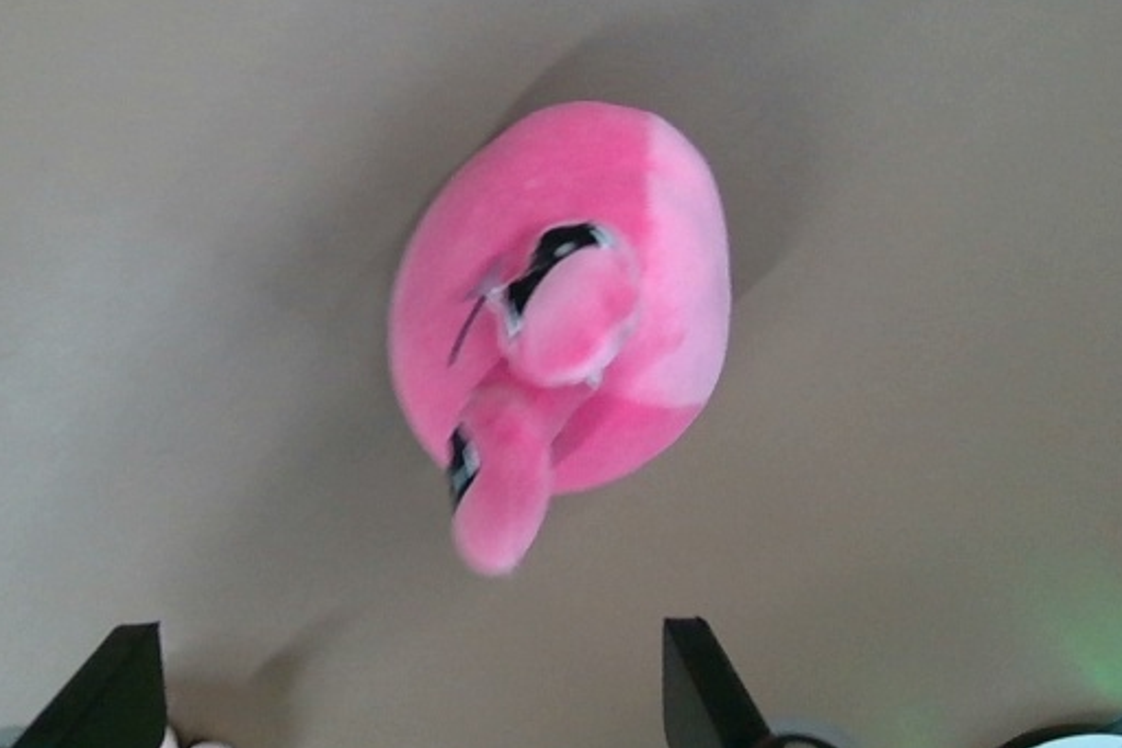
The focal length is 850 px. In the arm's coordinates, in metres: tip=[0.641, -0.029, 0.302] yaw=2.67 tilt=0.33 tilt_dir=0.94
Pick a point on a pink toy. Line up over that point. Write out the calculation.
Pink toy: at (564, 323)
Where the gripper would land: (464, 258)
Offset right in the picture: about 0.035 m
Offset up in the picture: about 0.008 m (as if seen from straight overhead; perspective puts the point's pixel below the landing spot)
Picture right, in the arm's axes = (cos(yaw), sin(yaw)) = (cos(2.67), sin(2.67)) = (-0.891, 0.454)
Picture up, in the arm's axes = (-sin(yaw), cos(yaw)) = (-0.454, -0.891)
Move = offset right * picture right + offset up * picture up = 0.035 * (-0.891, 0.454) + 0.008 * (-0.454, -0.891) = (-0.035, 0.009) m
Target = tip + move = (0.641, -0.029) + (-0.035, 0.009) = (0.606, -0.020) m
Distance to move = sqrt((-0.035)^2 + 0.009^2) = 0.036 m
Lined up before the move (within 0.02 m)? 0.036 >= 0.02, so no
